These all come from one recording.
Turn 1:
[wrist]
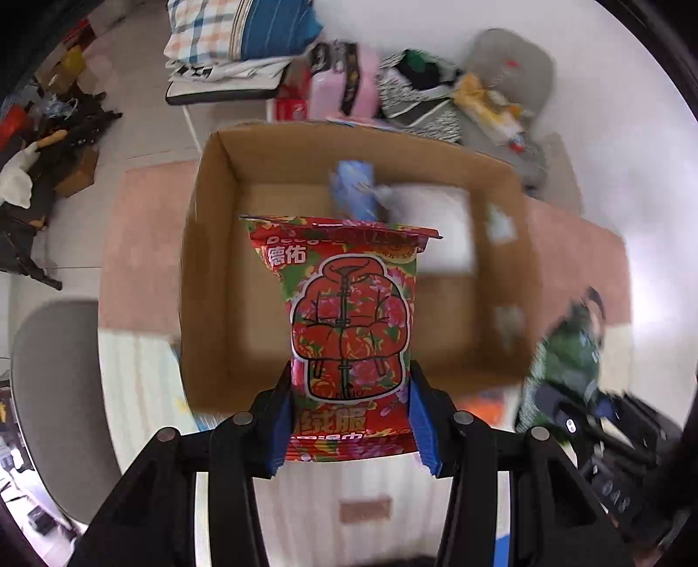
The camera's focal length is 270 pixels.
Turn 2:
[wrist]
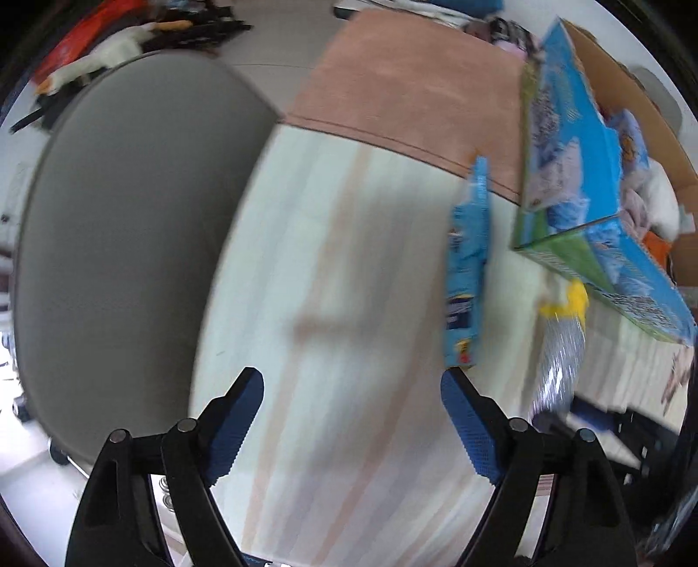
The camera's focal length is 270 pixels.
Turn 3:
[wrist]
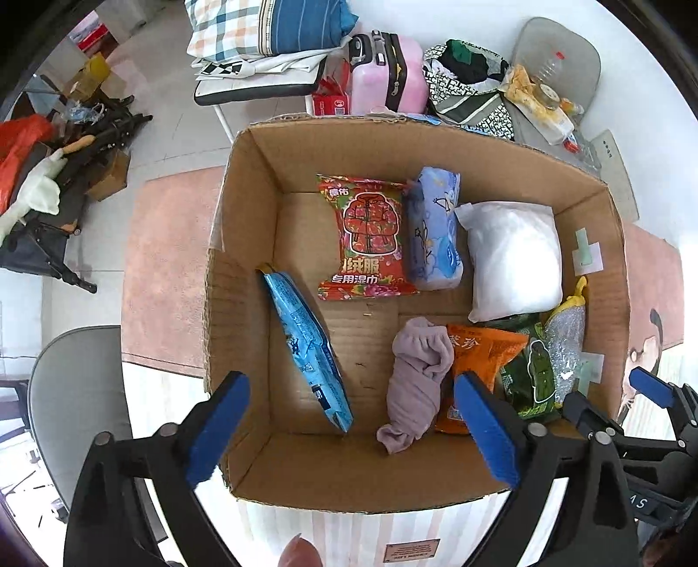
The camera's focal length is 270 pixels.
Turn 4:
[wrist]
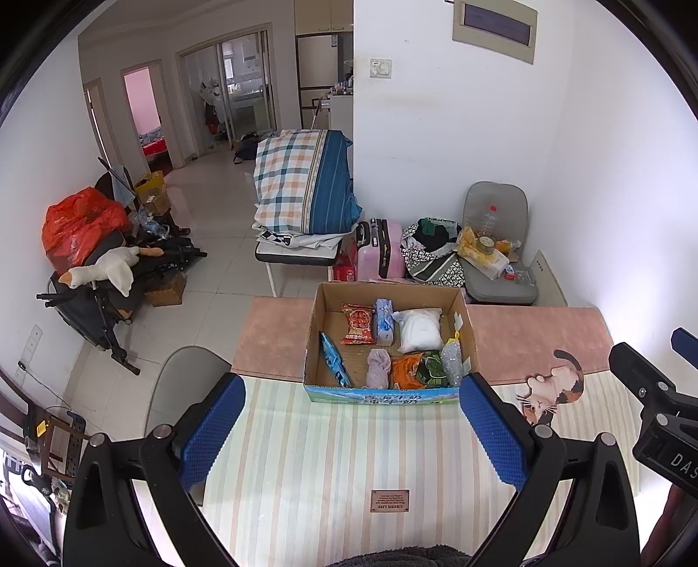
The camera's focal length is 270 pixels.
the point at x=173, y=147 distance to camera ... 324.2 cm.
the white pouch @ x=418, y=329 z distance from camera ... 60.3 cm.
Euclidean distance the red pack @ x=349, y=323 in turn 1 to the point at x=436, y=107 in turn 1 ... 98.4 cm.
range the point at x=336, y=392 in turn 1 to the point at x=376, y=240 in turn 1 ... 6.8 cm.
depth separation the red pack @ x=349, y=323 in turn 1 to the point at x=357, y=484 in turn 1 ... 19.0 cm.
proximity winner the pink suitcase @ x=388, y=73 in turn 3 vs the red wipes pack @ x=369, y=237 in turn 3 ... The red wipes pack.
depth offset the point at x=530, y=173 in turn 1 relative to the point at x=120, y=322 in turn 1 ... 52.6 cm.
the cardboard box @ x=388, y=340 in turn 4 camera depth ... 62.2 cm.
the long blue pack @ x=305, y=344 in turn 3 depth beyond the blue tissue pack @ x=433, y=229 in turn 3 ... 3.4 cm.
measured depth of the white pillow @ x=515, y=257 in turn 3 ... 20.0 cm.
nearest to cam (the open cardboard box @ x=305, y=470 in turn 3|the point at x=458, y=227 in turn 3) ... The open cardboard box @ x=305, y=470 in turn 3.
